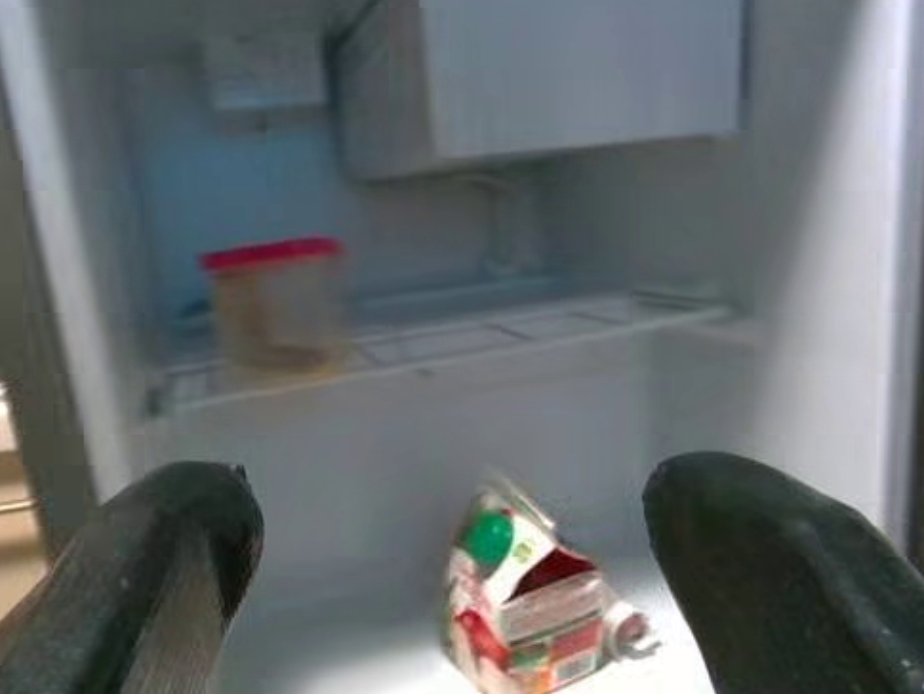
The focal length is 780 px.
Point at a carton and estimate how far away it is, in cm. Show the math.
Position in the image: (524, 603)
Edges: (452, 540), (584, 677)
Size in the image = √((584 - 452)² + (677 - 540)²) = 190 px
Physical size ≈ 11.0 cm
Depth = focal length · physical size / size in the image = 780 · 11.0 / 190 = 45.2 cm
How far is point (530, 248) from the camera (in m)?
0.670
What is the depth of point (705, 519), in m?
0.088
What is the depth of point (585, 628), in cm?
43.8
